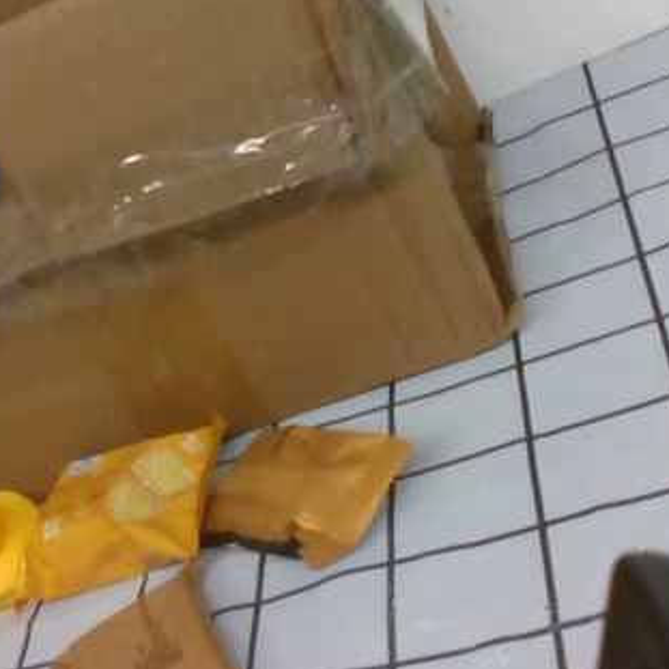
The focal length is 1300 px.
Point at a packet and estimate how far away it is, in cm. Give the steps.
Position in the image: (304, 491)
Edge pixels: (293, 553), (319, 429)
Span in the image = √((319 − 293)² + (553 − 429)²) = 127 px
True span ≈ 4.2 cm
Depth = focal length × true span / span in the image = 1300 × 4.2 / 127 = 43.0 cm
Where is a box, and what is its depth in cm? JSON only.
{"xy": [136, 173], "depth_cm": 41.4}
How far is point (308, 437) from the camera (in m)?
0.431
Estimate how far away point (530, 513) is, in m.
0.391
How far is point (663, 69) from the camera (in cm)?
55.0
